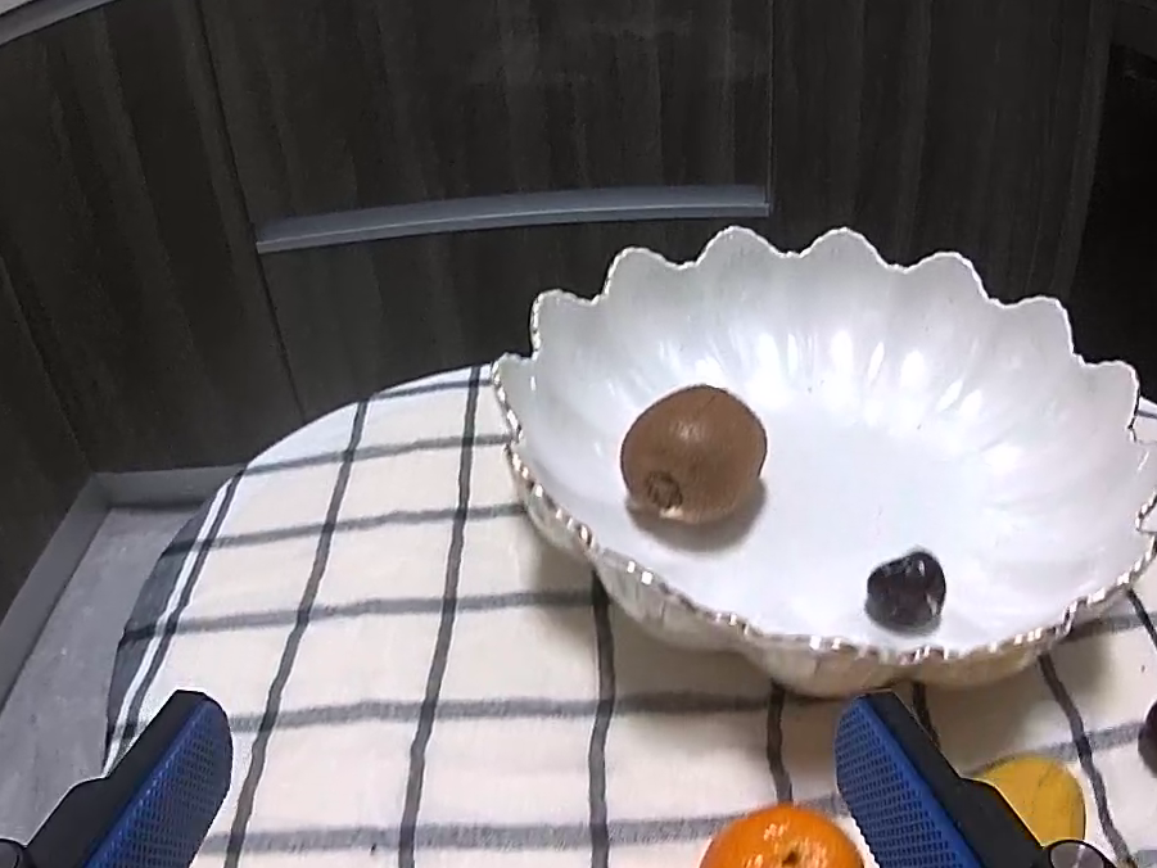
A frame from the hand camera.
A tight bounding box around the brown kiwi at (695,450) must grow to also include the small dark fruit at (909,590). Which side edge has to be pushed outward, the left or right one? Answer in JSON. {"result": "right"}
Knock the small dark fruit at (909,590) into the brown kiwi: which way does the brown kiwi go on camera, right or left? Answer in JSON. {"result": "left"}
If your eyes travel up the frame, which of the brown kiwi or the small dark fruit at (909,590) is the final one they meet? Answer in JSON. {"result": "the brown kiwi"}
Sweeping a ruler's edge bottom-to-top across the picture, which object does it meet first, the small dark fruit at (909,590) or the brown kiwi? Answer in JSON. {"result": "the small dark fruit"}
